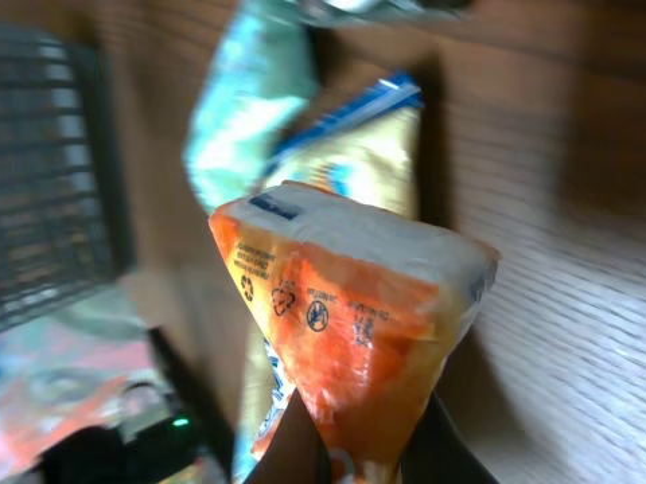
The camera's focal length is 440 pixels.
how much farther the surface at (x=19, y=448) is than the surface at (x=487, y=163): 87.5 cm
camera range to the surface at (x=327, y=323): 7.5 cm
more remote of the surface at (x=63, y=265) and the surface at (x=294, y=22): The surface at (x=63, y=265)
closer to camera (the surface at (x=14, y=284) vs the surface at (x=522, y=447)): The surface at (x=522, y=447)
